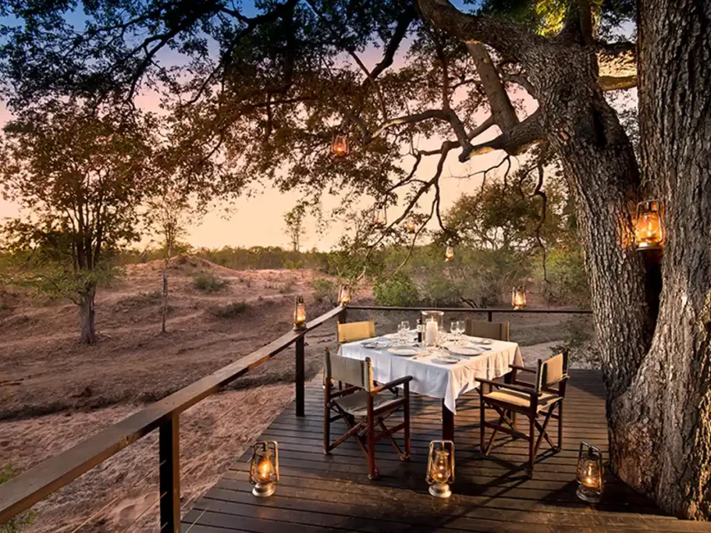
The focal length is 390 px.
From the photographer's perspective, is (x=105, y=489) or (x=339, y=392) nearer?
(x=339, y=392)

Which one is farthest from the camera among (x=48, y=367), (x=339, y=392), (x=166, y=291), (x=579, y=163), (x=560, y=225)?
(x=166, y=291)

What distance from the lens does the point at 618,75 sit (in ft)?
12.2

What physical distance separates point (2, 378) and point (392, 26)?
1276 cm

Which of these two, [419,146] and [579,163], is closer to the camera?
[579,163]

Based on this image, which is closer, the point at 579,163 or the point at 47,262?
the point at 579,163

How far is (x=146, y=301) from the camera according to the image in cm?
1611

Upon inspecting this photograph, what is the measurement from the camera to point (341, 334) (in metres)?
4.23

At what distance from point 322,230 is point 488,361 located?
3756mm

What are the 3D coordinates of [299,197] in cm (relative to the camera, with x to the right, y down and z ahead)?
(-89, -110, 624)

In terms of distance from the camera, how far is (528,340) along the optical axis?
10.4m

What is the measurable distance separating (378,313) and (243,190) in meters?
9.04

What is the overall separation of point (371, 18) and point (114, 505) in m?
6.88

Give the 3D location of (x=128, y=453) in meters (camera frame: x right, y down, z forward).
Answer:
(-3.72, 3.07, 6.54)

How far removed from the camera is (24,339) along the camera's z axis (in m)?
13.4

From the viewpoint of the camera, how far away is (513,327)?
1195 centimetres

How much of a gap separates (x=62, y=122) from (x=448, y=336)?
4873mm

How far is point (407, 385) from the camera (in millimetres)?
2976

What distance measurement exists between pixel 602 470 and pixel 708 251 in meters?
1.48

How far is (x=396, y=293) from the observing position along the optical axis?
1188 centimetres

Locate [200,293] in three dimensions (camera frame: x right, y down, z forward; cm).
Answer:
(-694, 123, 1772)

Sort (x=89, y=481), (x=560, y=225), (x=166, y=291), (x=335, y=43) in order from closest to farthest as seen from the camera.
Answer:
(x=335, y=43), (x=89, y=481), (x=560, y=225), (x=166, y=291)

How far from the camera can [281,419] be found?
380 centimetres
